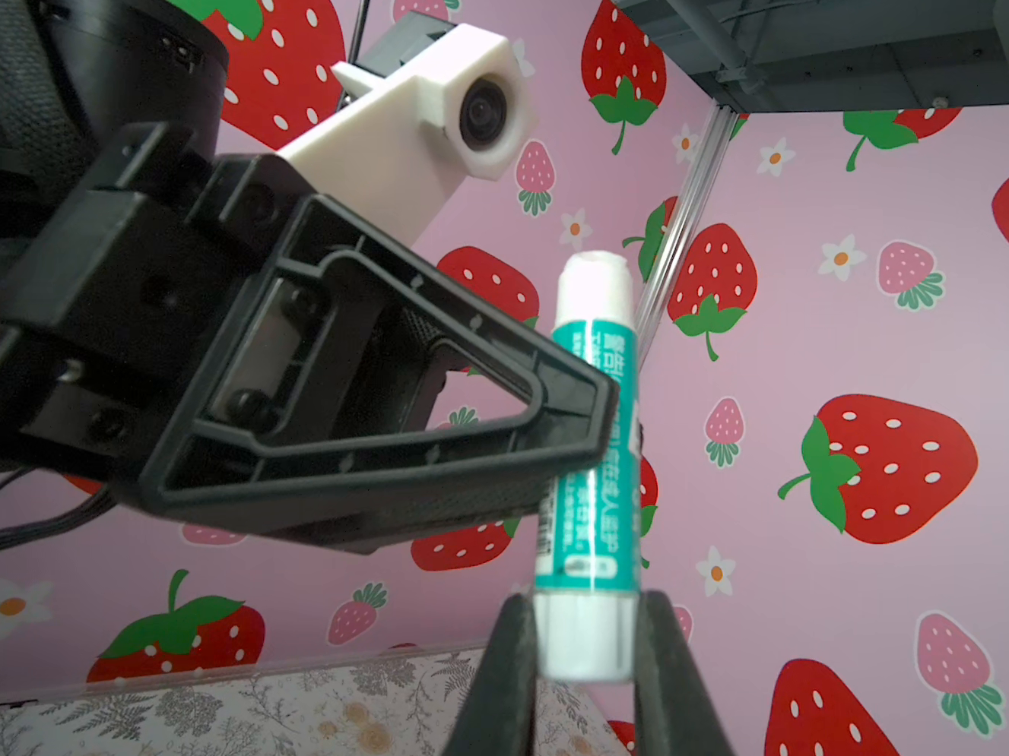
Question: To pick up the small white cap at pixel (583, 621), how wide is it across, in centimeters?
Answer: 1.6 cm

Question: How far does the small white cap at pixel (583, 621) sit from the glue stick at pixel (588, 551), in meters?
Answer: 0.010 m

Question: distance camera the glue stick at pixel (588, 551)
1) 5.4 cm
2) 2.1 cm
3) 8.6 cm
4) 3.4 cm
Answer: 3

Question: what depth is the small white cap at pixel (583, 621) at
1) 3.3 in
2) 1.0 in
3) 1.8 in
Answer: 1

